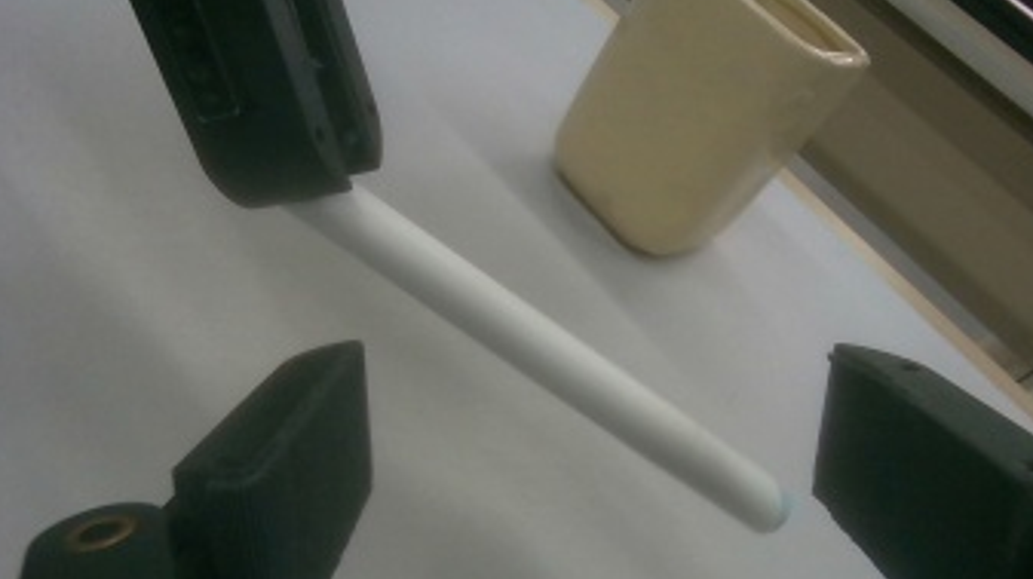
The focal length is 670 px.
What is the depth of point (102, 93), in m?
0.22
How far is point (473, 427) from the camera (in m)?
0.20
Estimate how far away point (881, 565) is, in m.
0.09
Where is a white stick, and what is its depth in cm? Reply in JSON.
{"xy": [354, 219], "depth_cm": 12.7}
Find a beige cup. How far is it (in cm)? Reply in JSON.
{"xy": [724, 71], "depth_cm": 25.0}
